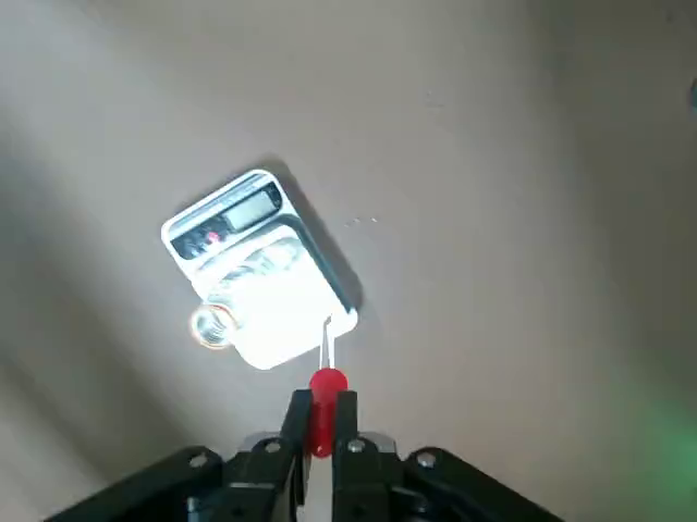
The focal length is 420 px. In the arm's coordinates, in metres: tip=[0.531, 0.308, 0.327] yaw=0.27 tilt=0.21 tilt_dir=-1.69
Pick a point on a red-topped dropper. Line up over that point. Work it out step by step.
Red-topped dropper: pixel (327, 386)
Going straight down, the gripper lands at: (366, 223)
Offset right in the image: about 0.000 m
Offset up in the image: about 0.006 m, after correcting for the viewing angle (in raw pixels, the point is below the landing spot)
Image right, in the arm's axes = (cos(yaw), sin(yaw)) = (cos(0.27), sin(0.27)) = (0.964, 0.267)
Image up, in the arm's axes = (-sin(yaw), cos(yaw)) = (-0.267, 0.964)
Move = offset right * image right + offset up * image up = 0.000 * (0.964, 0.267) + 0.006 * (-0.267, 0.964) = (-0.002, 0.006) m
Goal = tip + move = (0.531, 0.308) + (-0.002, 0.006) = (0.529, 0.314) m
Distance to move = sqrt((-0.002)^2 + 0.006^2) = 0.006 m
Lined up before the move (within 0.02 m)? 0.006 < 0.02, so yes
